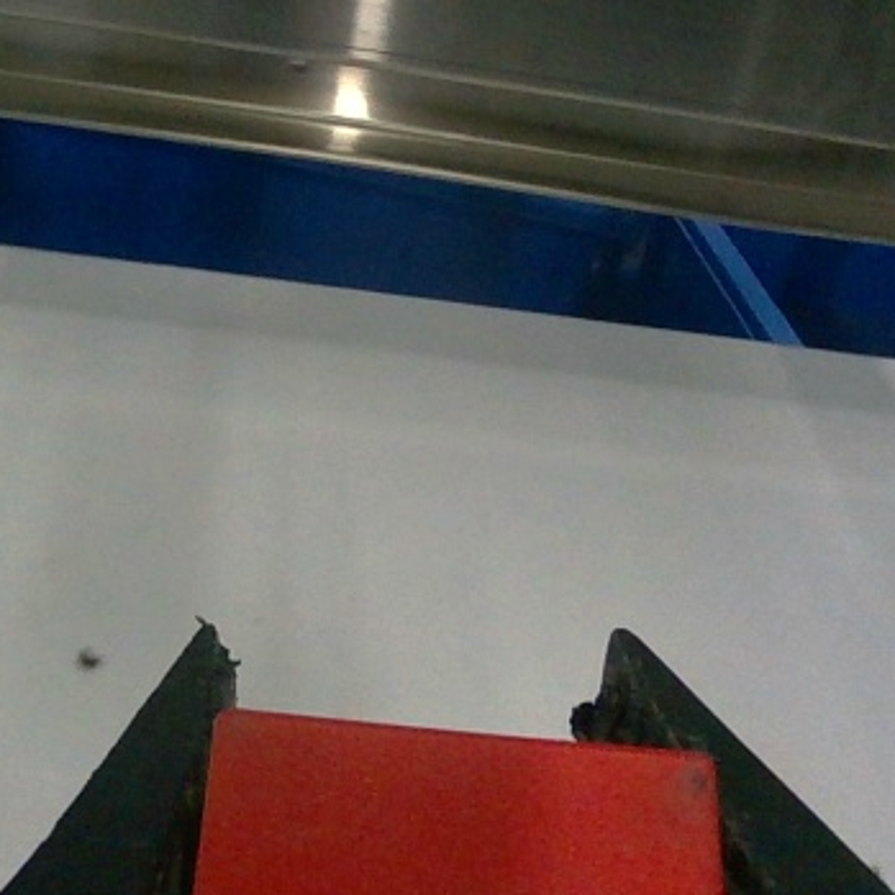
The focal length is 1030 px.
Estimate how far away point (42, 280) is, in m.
0.405
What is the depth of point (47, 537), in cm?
31.9
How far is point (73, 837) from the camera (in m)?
0.069
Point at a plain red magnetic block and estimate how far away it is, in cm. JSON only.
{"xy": [401, 873], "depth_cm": 6.6}
